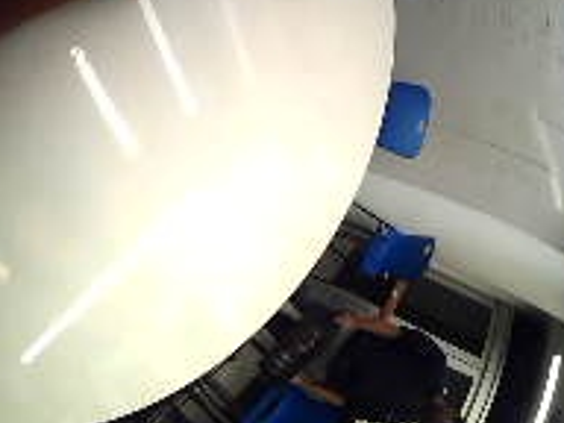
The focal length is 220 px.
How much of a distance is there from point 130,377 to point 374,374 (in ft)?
3.124

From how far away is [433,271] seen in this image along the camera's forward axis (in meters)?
2.449

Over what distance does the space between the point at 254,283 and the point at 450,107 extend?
1829 millimetres

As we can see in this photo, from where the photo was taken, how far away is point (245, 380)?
192.4 centimetres

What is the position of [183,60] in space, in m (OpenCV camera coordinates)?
(-0.065, -0.104, 0.121)

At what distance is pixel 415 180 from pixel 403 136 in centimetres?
92.3

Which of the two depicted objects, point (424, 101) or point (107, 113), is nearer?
point (107, 113)

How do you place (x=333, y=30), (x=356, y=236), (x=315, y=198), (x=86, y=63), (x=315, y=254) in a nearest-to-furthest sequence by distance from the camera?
(x=86, y=63)
(x=333, y=30)
(x=315, y=198)
(x=315, y=254)
(x=356, y=236)

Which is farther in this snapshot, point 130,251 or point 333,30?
point 333,30

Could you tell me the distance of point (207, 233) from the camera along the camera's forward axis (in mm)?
200

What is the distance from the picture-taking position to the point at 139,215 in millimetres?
139

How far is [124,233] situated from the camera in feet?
0.435

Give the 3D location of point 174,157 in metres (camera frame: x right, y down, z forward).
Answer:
(-0.078, -0.040, 0.146)

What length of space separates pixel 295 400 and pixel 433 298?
8.275 feet

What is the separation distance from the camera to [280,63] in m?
0.194

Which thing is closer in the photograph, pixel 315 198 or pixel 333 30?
pixel 333 30

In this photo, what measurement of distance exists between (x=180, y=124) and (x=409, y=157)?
1362mm

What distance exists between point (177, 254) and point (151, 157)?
89mm

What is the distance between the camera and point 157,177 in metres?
0.140

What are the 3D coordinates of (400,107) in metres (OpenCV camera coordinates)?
(0.690, -0.585, 1.101)

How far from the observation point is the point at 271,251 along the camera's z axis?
0.308 meters

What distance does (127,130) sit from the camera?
11.2 cm

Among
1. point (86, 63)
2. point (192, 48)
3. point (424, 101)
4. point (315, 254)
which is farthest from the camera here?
point (424, 101)
